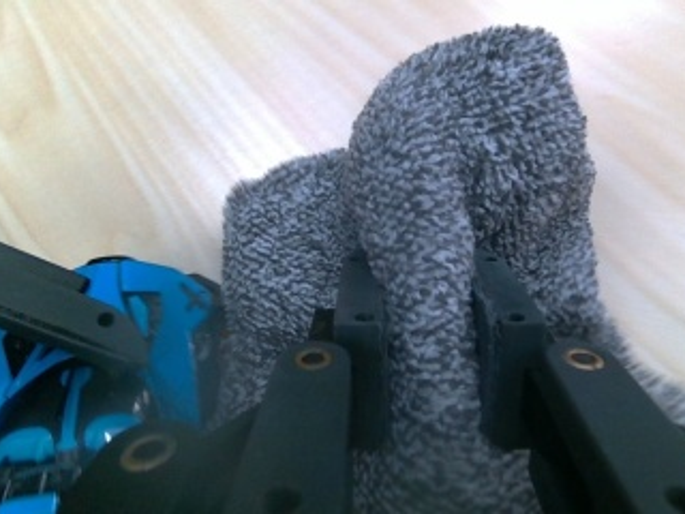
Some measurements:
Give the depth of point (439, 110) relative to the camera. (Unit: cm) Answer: 7.7 cm.
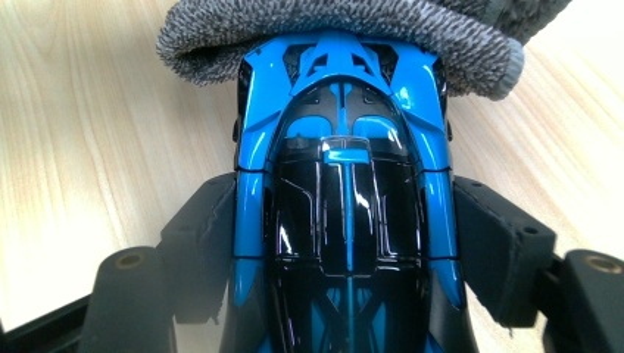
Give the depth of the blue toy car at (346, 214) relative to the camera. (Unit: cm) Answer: 7.6 cm.
